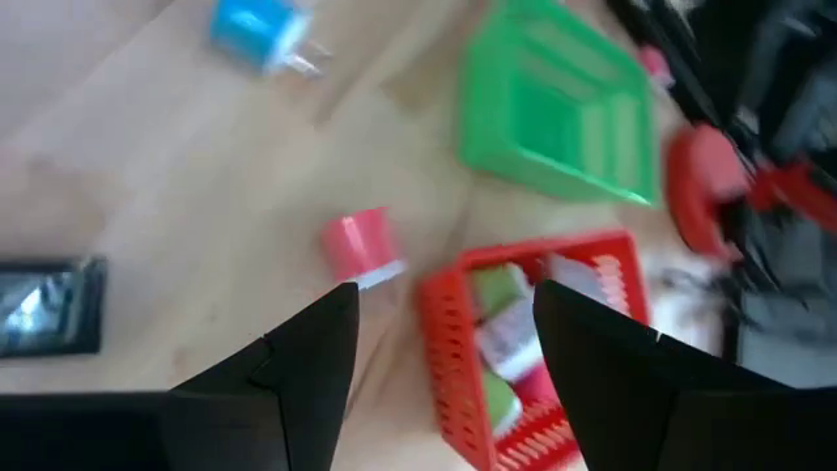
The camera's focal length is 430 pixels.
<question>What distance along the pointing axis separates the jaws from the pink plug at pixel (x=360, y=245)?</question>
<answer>Only counting the approach direction, the pink plug at pixel (x=360, y=245) is forward of the fingertip plane by 8.9 cm.</answer>
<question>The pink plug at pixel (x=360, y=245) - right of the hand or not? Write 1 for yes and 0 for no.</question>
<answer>0</answer>
